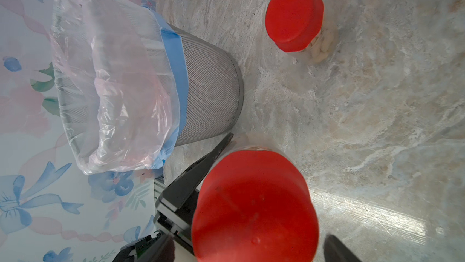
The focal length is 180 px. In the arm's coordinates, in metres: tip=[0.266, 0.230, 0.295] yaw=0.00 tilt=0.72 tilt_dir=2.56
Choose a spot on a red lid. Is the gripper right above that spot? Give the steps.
Red lid: at (254, 224)
Going straight down, the gripper lands at: (252, 244)
Gap right in the image ~ 0.005 m
Gap up in the image ~ 0.014 m
Image right, in the arm's axes = (cos(yaw), sin(yaw)) = (cos(0.00), sin(0.00)) = (1.000, 0.000)
Image up, in the arm's axes = (-sin(yaw), cos(yaw)) = (0.000, 1.000)
Move = gap right * image right + gap up * image up = 0.005 * (1.000, 0.000) + 0.014 * (0.000, 1.000) = (0.005, 0.014) m
New position = tip + move = (0.266, 0.230) + (0.005, 0.014) = (0.271, 0.244) m
Distance to move = sqrt(0.005**2 + 0.014**2) = 0.015 m
Lined up (within 0.02 m)? 0.015 < 0.02, so yes
